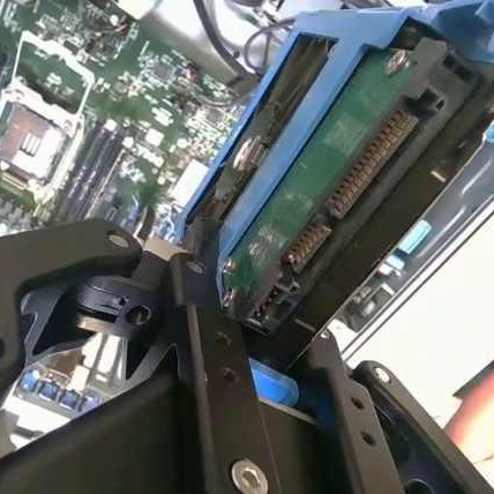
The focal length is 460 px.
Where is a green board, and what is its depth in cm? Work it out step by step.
Position in the image: (371, 91)
Edges: (234, 291), (385, 72)
Apparent span = √((385 − 234)² + (291 − 72)²) = 266 px
Actual span ≈ 6.3 cm
Distance = focal length × actual span ÷ apparent span = 460 × 6.3 ÷ 266 = 10.9 cm
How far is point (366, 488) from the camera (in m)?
0.075
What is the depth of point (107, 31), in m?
0.393
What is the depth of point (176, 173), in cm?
45.3
